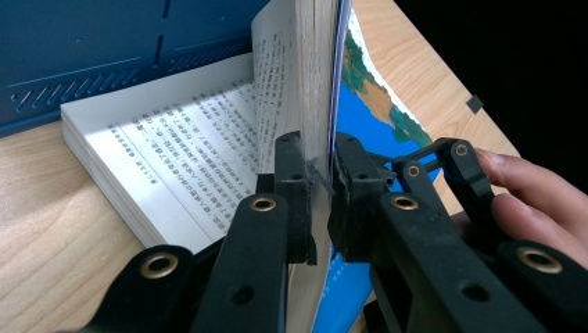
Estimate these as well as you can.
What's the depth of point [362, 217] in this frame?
8.7 cm
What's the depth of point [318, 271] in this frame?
10.3 cm
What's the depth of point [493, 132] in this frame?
43.8 cm
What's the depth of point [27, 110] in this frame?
14.9 cm
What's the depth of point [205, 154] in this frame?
17.6 cm
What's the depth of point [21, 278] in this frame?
13.3 cm
